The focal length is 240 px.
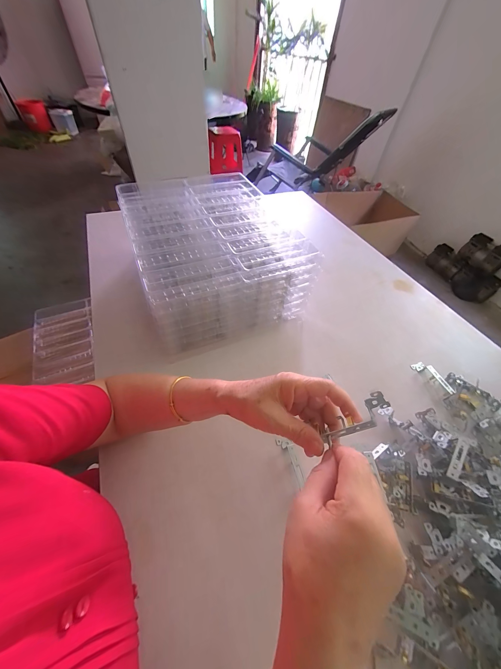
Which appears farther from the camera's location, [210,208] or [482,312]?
[482,312]

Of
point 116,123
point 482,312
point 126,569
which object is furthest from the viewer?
point 482,312

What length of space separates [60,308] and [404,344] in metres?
1.11

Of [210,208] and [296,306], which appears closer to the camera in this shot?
[296,306]

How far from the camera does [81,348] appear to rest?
794 millimetres

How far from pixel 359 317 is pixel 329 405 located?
432 millimetres

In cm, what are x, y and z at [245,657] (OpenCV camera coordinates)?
(-0.5, 36.2, 26.6)

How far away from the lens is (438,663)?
10.38 inches

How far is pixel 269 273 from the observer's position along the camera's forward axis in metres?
0.48

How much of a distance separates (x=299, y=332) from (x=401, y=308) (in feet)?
1.08

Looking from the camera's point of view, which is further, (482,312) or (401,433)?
(482,312)

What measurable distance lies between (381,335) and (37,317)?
112.7 cm

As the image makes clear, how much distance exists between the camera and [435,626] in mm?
286

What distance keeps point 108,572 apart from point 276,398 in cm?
23.0

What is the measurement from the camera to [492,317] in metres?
1.89

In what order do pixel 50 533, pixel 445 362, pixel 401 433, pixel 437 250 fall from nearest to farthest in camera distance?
1. pixel 50 533
2. pixel 401 433
3. pixel 445 362
4. pixel 437 250

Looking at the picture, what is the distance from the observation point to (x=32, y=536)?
19.1cm

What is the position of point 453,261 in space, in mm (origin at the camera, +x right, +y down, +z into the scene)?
(1752, -625, 2038)

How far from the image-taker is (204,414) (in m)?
0.33

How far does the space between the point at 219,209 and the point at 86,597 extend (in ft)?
2.29

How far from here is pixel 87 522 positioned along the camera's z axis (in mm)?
231

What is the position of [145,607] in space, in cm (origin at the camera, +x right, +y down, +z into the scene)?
(-12.7, 33.1, 28.7)

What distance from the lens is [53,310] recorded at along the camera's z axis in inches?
34.34
